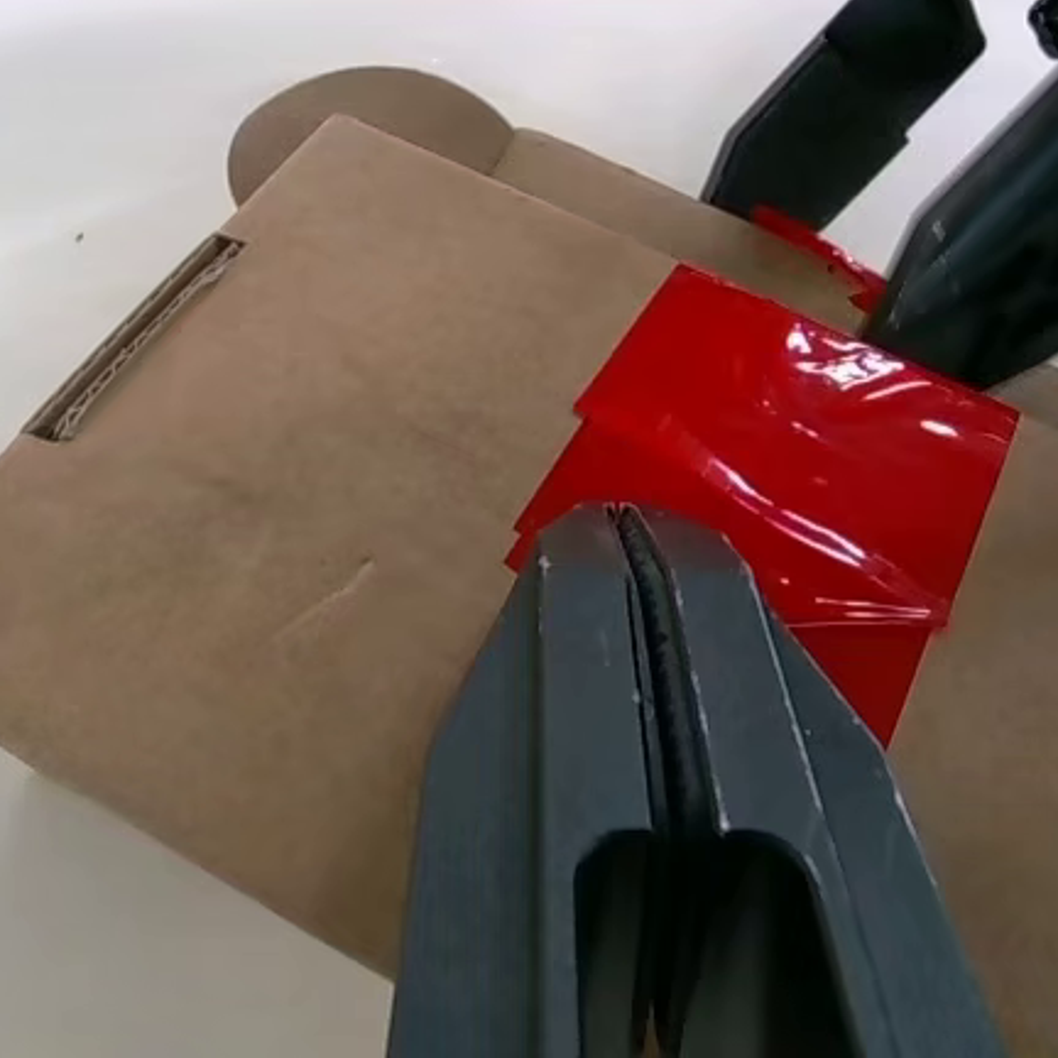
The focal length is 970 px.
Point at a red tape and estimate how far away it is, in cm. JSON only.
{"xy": [799, 473], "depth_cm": 10.8}
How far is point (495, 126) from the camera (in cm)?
19.4
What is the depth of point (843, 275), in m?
0.172
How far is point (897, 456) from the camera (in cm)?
11.0
